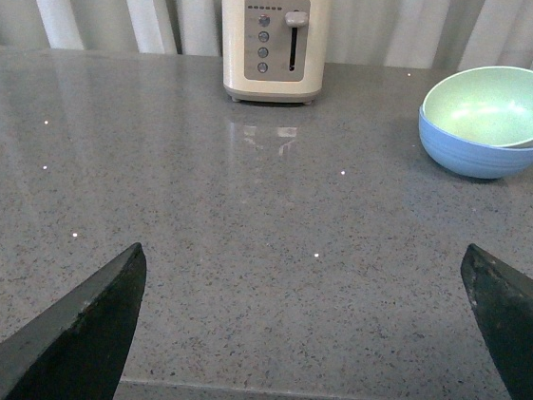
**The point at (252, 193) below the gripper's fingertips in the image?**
no

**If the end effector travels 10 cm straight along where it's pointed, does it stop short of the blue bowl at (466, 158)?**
yes

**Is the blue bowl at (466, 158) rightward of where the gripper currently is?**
yes

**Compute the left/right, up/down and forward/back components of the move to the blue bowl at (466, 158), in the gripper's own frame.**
right: 19.6 cm, down: 10.4 cm, forward: 26.3 cm

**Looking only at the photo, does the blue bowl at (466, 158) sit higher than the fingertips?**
yes

